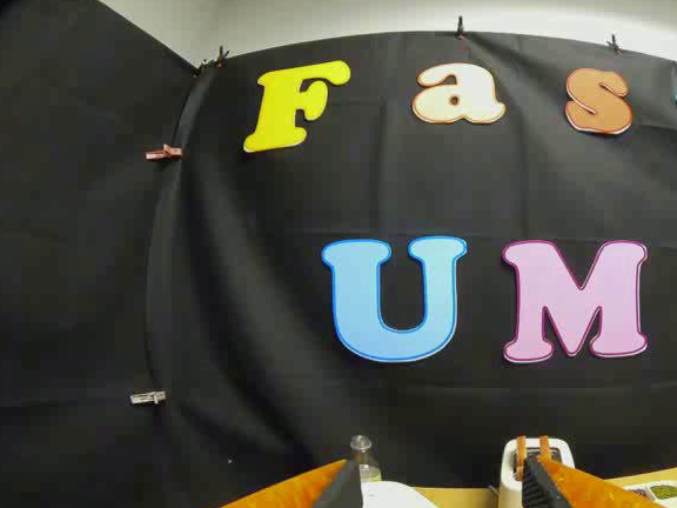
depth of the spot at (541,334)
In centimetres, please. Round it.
72
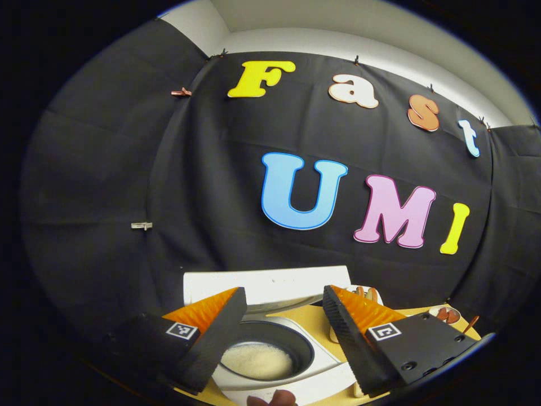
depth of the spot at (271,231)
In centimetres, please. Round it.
68
